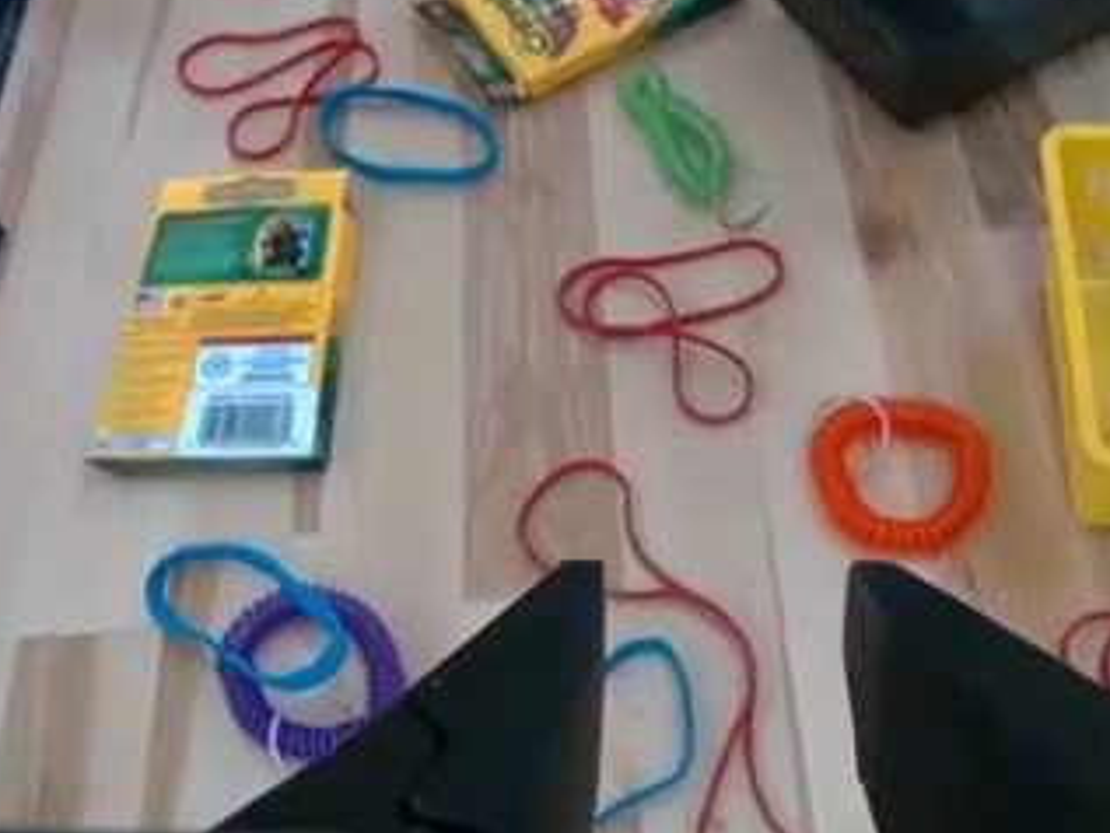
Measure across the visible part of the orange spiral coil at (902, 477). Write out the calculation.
True size ≈ 5.0 cm
Endpoints: (814, 477), (989, 477)
Apparent size = 989 − 814 = 175 px
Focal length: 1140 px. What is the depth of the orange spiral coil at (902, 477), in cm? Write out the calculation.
Distance from the camera = focal length × true size ÷ apparent size = 1140 × 5.0 ÷ 175 = 32.6 cm
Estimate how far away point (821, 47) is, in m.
0.430
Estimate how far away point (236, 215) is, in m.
0.394
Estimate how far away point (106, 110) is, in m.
0.442
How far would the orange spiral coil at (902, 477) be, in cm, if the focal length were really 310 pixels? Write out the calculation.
Distance from the camera = focal length × true size ÷ apparent size = 310 × 5.0 ÷ 175 = 8.9 cm
